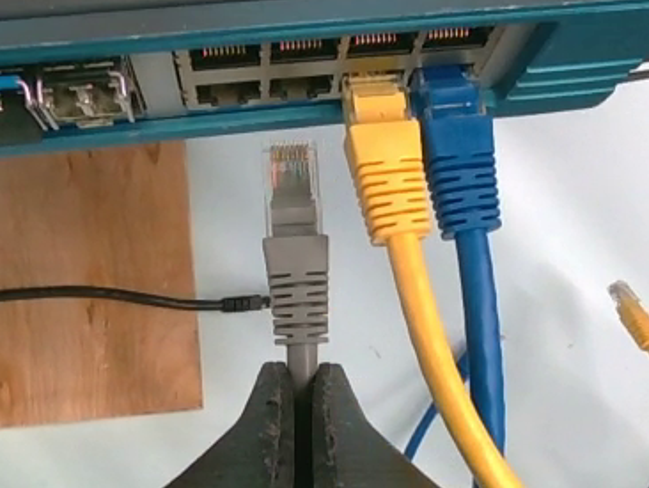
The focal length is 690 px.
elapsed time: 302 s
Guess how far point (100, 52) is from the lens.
About 11.3 centimetres.

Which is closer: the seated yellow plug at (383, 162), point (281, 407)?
Point (281, 407).

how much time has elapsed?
302 seconds

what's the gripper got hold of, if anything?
a grey network cable

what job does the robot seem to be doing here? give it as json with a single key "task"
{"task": "plugging a grey network cable into a port on the teal device"}

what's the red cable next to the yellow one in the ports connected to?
the cable next to the yellow one is blue, not red, and it's plugged into a port on the teal device.

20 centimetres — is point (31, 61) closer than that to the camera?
Yep.

